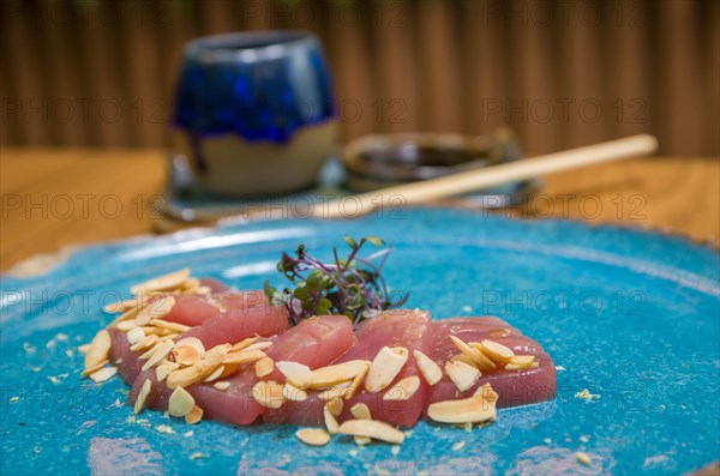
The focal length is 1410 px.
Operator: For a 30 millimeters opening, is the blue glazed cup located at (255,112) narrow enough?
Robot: No.
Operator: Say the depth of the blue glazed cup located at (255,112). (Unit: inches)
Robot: 22.2 inches.
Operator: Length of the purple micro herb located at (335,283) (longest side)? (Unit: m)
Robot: 0.042 meters.
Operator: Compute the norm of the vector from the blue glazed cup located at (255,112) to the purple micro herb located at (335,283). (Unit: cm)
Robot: 16.7 centimeters.
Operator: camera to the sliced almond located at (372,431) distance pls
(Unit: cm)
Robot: 36.2 centimeters.
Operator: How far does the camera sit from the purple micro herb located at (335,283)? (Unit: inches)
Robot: 16.3 inches.
